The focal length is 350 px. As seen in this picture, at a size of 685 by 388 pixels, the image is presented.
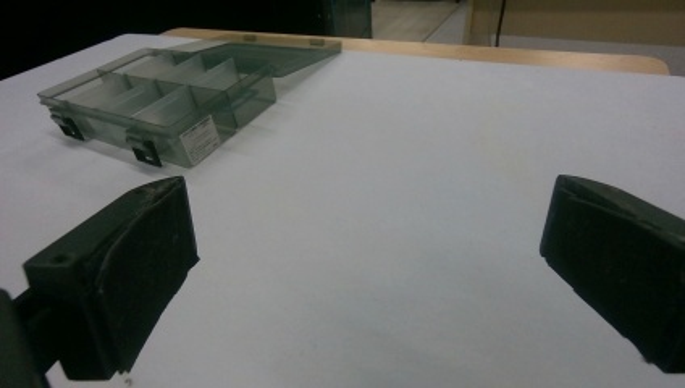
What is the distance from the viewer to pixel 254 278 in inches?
7.92

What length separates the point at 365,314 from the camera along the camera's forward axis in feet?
0.581

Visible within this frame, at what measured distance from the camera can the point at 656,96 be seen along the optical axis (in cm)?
28.9

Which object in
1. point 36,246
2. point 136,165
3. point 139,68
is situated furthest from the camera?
point 139,68

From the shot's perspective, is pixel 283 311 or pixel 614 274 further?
pixel 283 311

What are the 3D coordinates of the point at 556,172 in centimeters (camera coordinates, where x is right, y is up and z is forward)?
(14.5, 1.5, 23.6)

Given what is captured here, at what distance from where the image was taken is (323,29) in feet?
5.335

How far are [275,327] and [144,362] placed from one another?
6.5 cm

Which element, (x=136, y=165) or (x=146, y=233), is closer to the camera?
(x=146, y=233)

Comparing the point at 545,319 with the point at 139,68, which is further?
the point at 139,68

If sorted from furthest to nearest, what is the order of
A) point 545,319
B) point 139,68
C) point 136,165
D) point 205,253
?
point 139,68 → point 136,165 → point 205,253 → point 545,319

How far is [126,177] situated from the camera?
11.46 inches

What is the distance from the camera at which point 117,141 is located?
321 mm

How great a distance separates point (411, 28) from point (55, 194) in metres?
2.441

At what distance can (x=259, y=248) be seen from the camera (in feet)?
0.715

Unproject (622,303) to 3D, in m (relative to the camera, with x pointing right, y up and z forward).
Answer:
(0.056, -0.022, 0.070)

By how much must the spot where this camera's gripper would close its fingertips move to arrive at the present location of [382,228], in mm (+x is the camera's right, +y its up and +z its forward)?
(16, -15, 106)

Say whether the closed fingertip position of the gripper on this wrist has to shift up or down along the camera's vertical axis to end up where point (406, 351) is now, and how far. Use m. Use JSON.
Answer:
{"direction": "down", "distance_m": 0.066}

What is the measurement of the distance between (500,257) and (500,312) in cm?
3.4

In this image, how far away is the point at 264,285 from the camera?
7.77 inches

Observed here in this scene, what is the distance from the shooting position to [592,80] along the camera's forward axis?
32.1cm

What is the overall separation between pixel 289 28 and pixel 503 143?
1.403m

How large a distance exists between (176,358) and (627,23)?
145.1 centimetres

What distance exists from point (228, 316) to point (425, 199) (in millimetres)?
138

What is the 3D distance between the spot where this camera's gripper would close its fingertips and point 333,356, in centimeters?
8.7

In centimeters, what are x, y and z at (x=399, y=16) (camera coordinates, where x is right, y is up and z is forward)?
(42.4, 129.2, 255.8)

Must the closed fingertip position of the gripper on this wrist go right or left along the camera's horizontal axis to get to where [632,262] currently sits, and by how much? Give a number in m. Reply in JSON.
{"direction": "right", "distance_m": 0.047}
